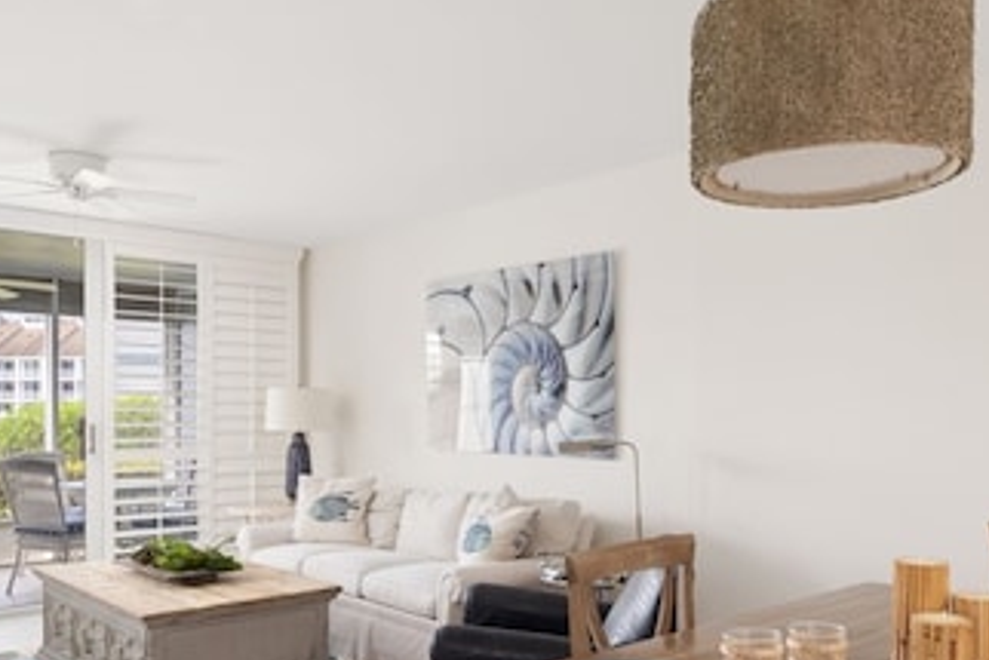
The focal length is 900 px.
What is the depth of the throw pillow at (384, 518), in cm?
512.1
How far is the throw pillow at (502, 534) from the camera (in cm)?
414.5
